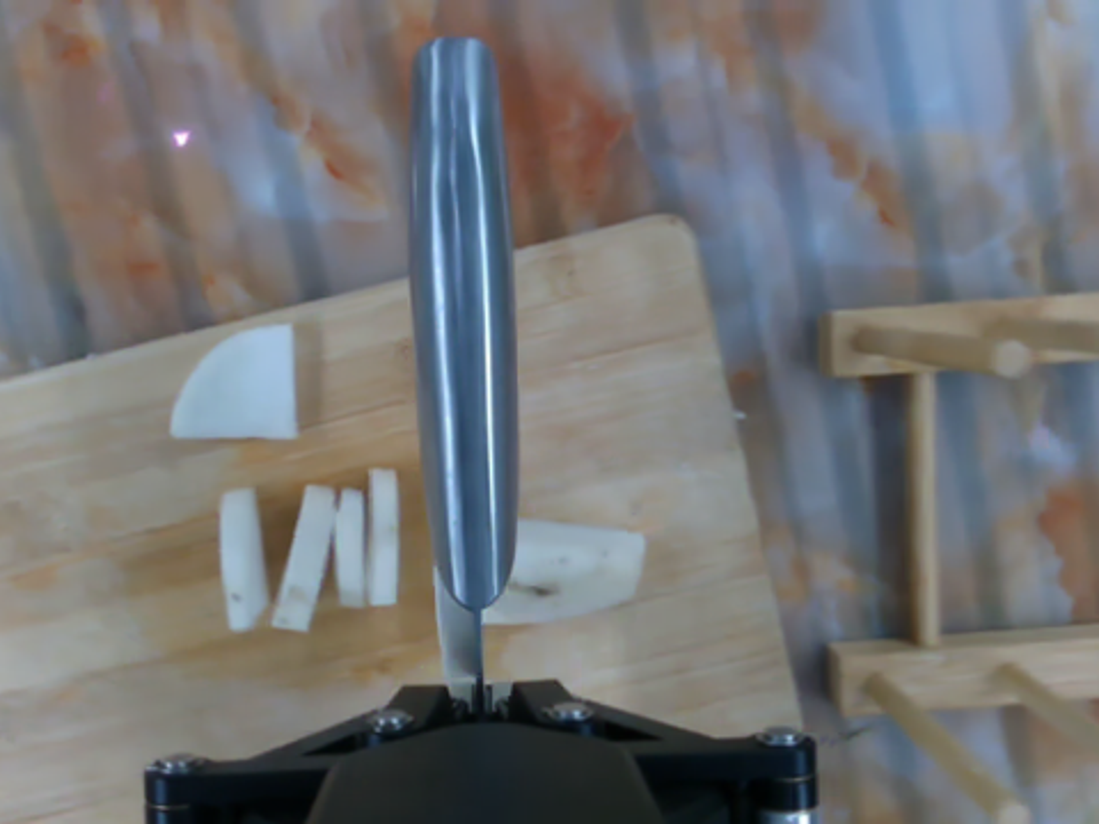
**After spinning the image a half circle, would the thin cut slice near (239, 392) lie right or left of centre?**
right

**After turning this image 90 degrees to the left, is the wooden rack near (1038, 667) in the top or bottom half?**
top

